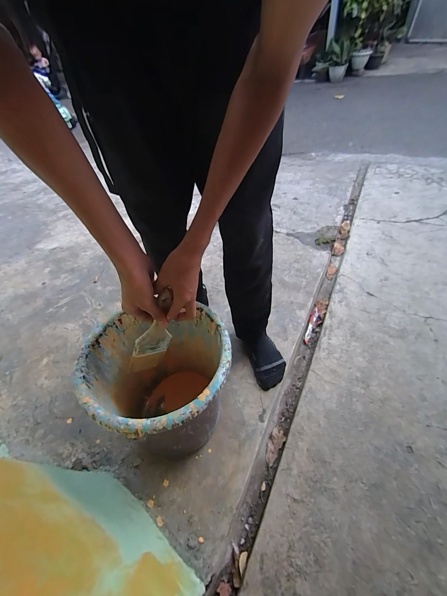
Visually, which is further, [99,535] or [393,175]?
[393,175]

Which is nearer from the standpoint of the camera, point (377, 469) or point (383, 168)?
point (377, 469)

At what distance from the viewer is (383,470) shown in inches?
24.68

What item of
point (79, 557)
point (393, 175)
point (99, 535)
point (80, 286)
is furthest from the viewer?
point (393, 175)

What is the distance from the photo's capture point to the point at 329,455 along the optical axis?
2.183ft

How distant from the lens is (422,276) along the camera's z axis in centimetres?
106.8

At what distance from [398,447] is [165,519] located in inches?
23.87

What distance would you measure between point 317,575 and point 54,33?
1045 millimetres

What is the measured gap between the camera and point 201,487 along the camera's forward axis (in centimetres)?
58.5

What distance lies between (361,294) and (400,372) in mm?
354

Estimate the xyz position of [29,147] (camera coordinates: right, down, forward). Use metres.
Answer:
(-0.221, -0.172, 0.283)

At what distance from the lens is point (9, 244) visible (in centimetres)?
135.8

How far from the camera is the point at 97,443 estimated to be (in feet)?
2.14

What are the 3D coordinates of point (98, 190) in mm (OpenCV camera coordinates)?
(-172, -148, 340)

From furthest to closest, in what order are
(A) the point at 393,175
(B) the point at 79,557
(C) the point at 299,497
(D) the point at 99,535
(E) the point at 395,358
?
1. (A) the point at 393,175
2. (E) the point at 395,358
3. (C) the point at 299,497
4. (D) the point at 99,535
5. (B) the point at 79,557

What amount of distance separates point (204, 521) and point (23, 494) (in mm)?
385

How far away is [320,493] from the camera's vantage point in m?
0.61

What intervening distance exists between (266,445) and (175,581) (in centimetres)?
37.6

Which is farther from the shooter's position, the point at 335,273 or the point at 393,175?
the point at 393,175

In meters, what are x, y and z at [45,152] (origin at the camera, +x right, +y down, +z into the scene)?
(-0.209, -0.171, 0.291)

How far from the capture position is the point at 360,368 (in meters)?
0.81

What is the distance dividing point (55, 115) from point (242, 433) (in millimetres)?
729

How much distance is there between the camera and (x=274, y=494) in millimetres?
621
